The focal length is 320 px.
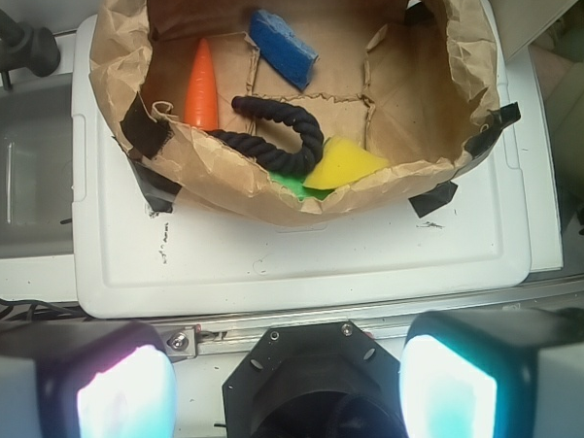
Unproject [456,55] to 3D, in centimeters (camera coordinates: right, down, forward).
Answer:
(10.3, -10.2, 19.8)

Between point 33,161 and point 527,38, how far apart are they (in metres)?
0.532

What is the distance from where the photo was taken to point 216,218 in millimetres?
281

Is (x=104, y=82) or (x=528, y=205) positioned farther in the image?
(x=528, y=205)

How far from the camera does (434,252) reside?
0.928ft

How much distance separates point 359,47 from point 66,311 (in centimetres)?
36.9

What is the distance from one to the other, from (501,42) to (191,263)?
1.185 ft

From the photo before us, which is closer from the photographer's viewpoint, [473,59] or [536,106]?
[473,59]

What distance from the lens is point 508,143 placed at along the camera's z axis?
0.295 meters

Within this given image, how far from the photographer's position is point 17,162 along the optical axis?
0.350 meters

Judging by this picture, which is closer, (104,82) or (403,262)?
(104,82)

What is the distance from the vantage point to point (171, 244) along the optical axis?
10.94 inches

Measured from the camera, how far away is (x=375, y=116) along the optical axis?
0.958ft

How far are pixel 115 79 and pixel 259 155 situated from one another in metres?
0.116

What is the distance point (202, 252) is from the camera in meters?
0.278

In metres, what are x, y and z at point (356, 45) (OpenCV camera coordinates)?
(0.060, -0.161, 0.298)

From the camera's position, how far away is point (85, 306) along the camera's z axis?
0.889 feet

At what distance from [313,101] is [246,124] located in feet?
0.215

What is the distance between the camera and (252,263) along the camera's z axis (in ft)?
0.912

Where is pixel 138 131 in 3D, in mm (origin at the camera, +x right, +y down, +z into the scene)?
(-83, -47, 168)
